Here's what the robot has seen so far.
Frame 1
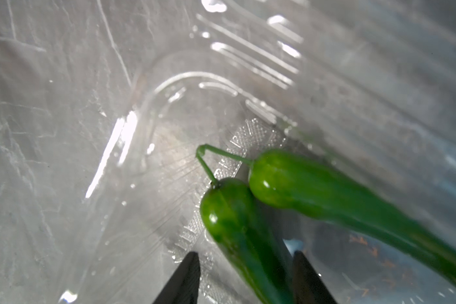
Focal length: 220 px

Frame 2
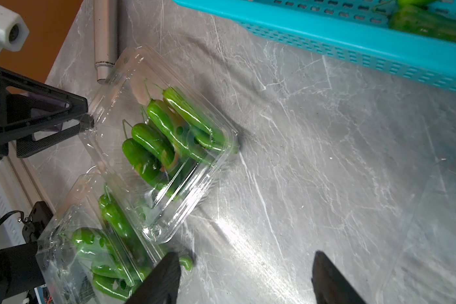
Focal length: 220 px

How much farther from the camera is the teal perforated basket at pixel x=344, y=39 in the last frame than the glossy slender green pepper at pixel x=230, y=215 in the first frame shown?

1.2 inches

